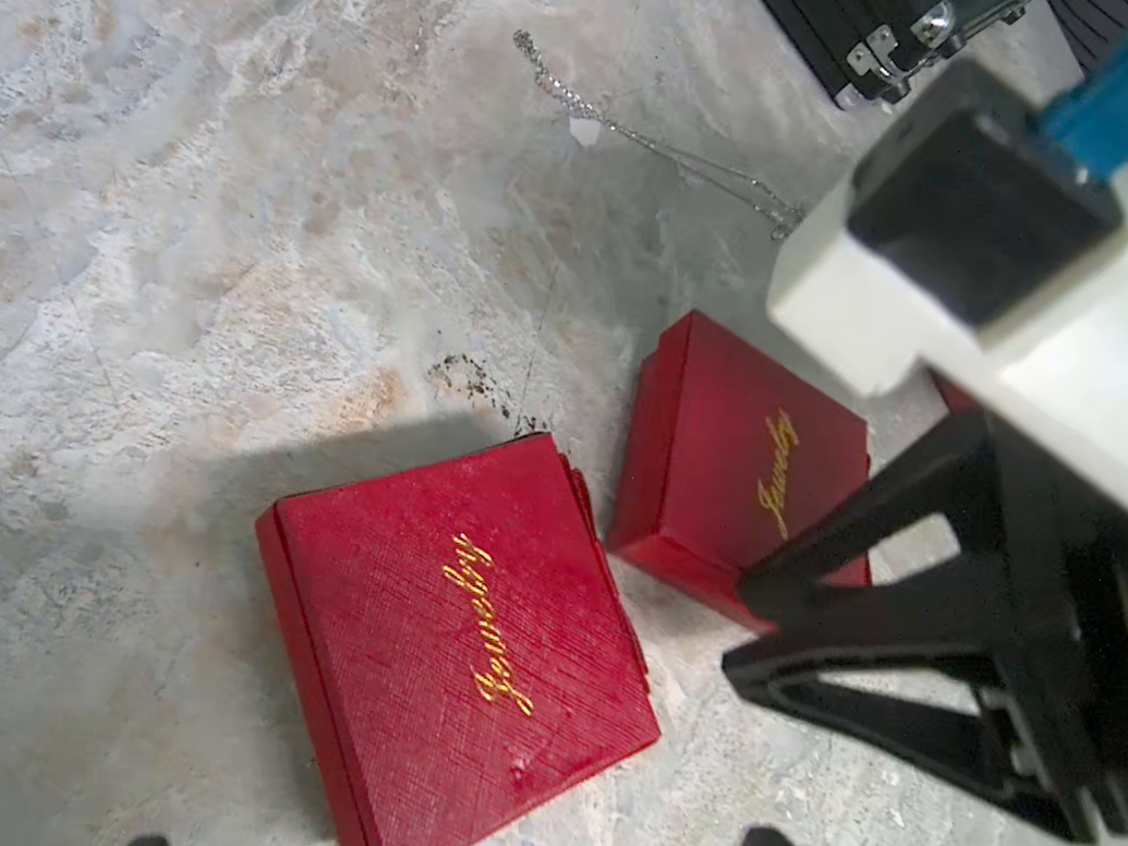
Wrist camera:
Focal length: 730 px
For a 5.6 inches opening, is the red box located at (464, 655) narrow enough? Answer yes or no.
Yes
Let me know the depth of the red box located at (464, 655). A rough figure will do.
I'd say 7 inches.
